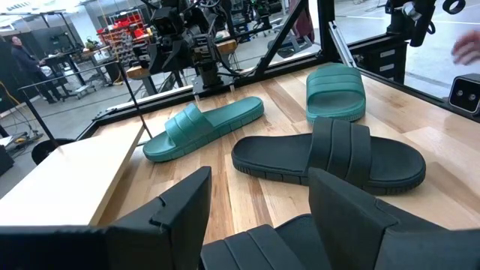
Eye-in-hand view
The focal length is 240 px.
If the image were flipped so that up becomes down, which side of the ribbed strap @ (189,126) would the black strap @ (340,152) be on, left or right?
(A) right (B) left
A
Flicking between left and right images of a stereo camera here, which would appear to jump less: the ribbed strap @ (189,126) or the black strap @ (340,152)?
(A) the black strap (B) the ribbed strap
B
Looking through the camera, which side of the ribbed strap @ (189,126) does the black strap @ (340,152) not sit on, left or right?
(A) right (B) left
B
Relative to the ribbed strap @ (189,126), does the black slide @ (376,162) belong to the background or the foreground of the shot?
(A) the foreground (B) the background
A
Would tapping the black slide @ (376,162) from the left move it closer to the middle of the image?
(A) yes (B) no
B
